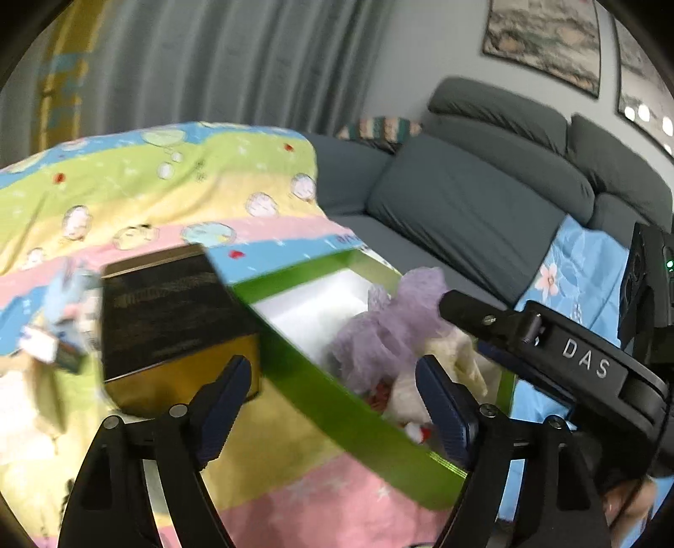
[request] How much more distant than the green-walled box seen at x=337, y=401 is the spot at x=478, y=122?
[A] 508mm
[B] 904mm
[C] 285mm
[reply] [A]
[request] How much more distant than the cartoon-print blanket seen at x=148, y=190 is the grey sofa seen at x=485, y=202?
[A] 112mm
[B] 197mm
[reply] [B]
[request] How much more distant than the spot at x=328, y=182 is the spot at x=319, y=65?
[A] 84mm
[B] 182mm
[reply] [B]
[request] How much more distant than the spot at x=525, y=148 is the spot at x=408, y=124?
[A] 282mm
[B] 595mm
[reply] [A]
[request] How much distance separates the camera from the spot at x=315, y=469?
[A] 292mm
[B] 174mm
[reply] [B]
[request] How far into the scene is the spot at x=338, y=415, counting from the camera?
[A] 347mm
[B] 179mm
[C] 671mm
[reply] [B]
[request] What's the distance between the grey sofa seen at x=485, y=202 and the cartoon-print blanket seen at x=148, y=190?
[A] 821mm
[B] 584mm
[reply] [A]
